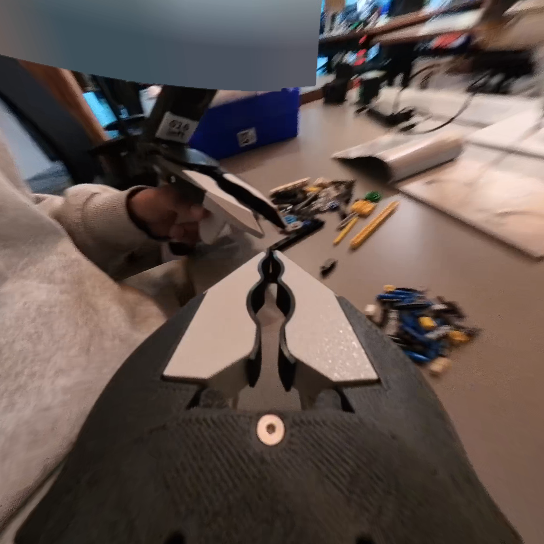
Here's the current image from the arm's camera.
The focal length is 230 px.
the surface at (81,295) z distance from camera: 19.3 centimeters
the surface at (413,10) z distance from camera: 242.1 centimeters
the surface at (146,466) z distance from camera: 4.4 centimeters
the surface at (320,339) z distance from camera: 7.6 centimeters
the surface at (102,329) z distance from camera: 18.5 centimeters
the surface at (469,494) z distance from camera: 4.4 centimeters
